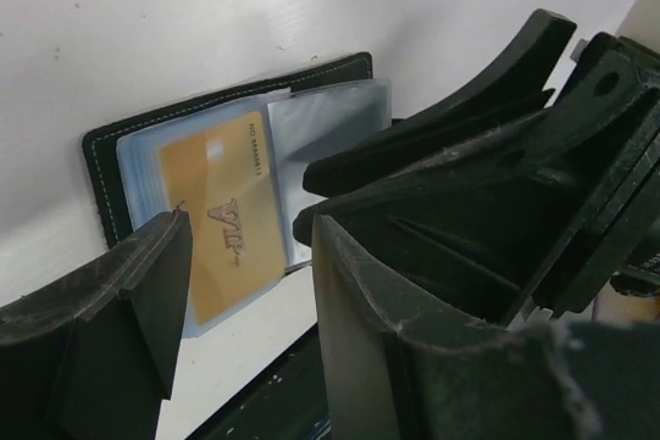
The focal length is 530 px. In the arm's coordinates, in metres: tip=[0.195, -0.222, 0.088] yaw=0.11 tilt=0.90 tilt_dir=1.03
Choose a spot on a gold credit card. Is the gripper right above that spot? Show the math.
Gold credit card: at (217, 161)
Where the gripper would land: (138, 173)
Error right in the picture ≈ 0.035 m
Error up in the picture ≈ 0.001 m
Picture right, in the arm's axes = (cos(yaw), sin(yaw)) = (cos(0.11), sin(0.11)) = (0.994, 0.110)
Picture up, in the arm's axes = (-sin(yaw), cos(yaw)) = (-0.110, 0.994)
Move = error right × picture right + error up × picture up = 0.035 × (0.994, 0.110) + 0.001 × (-0.110, 0.994) = (0.035, 0.005) m
New position = tip + move = (0.195, -0.222) + (0.035, 0.005) = (0.230, -0.217) m
Distance to move = √(0.035² + 0.005²) = 0.035 m
Lined up (within 0.02 m)? 0.035 ≥ 0.02, so no
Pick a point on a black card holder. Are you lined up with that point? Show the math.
Black card holder: at (354, 67)
Where the gripper would land: (138, 173)
Error right in the picture ≈ 0.126 m
Error up in the picture ≈ 0.038 m
Picture right, in the arm's axes = (cos(yaw), sin(yaw)) = (cos(0.11), sin(0.11)) = (0.994, 0.110)
Picture up, in the arm's axes = (-sin(yaw), cos(yaw)) = (-0.110, 0.994)
Move = error right × picture right + error up × picture up = 0.126 × (0.994, 0.110) + 0.038 × (-0.110, 0.994) = (0.121, 0.052) m
New position = tip + move = (0.195, -0.222) + (0.121, 0.052) = (0.316, -0.170) m
Distance to move = √(0.121² + 0.052²) = 0.132 m
Lined up (within 0.02 m)? 0.132 ≥ 0.02, so no
